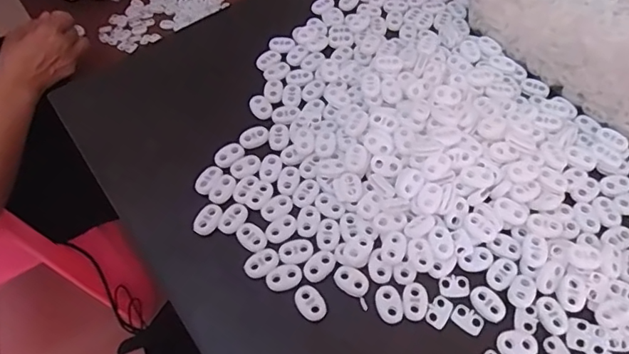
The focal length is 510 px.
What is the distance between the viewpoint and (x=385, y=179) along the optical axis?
1.178 feet

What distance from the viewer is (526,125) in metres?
0.37

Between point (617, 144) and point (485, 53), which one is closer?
point (617, 144)

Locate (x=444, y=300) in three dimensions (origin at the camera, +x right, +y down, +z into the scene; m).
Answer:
(0.081, 0.076, 0.322)

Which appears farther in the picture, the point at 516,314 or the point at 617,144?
the point at 617,144

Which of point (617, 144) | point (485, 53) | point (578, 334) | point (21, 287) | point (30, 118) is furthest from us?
point (21, 287)

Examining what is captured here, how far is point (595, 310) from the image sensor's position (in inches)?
12.27

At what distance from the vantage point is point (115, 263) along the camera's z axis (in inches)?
37.03

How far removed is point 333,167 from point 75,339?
0.98m

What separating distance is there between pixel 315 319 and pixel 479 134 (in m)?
0.17

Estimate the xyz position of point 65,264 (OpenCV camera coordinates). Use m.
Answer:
(-0.409, 0.142, 0.868)

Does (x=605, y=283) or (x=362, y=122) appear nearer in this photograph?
(x=605, y=283)

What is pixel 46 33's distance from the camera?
0.65 meters

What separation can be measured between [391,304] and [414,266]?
28mm

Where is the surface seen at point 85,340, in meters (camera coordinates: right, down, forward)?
(-0.477, 0.340, 1.116)

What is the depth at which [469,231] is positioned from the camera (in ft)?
1.11

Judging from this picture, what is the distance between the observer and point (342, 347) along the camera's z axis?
1.026 ft

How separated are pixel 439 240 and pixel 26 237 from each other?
0.68 meters

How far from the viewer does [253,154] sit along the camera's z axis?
0.38 m

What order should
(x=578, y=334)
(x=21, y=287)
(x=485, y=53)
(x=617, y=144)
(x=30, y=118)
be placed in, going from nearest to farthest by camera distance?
(x=578, y=334) < (x=617, y=144) < (x=485, y=53) < (x=30, y=118) < (x=21, y=287)

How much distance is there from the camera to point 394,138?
14.42 inches

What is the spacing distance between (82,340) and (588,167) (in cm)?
107.5

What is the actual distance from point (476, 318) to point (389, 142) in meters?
0.13
